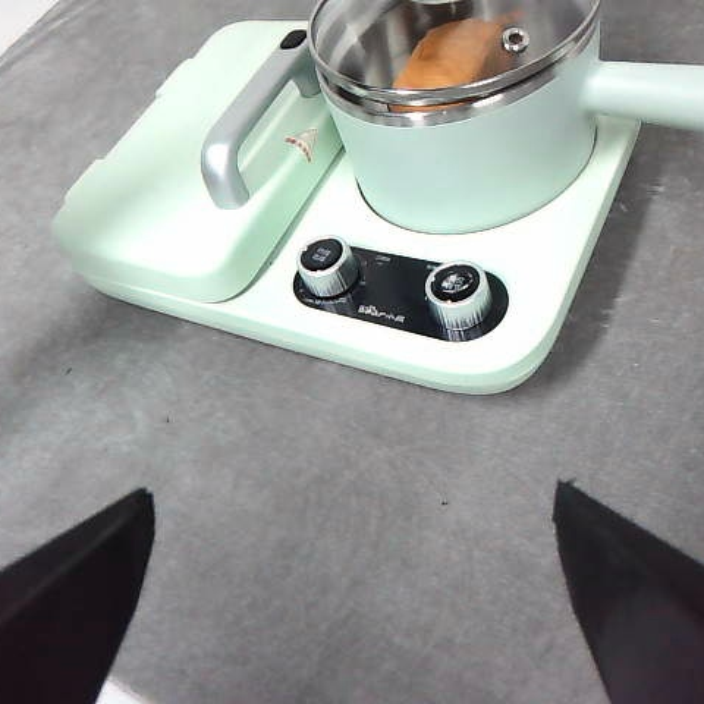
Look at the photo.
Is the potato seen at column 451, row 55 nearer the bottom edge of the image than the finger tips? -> No.
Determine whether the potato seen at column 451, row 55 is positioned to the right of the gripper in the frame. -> Yes.
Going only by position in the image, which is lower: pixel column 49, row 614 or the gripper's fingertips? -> Pixel column 49, row 614.
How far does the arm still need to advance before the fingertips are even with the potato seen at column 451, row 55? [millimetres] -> 286
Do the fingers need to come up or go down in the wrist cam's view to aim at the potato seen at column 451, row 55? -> up
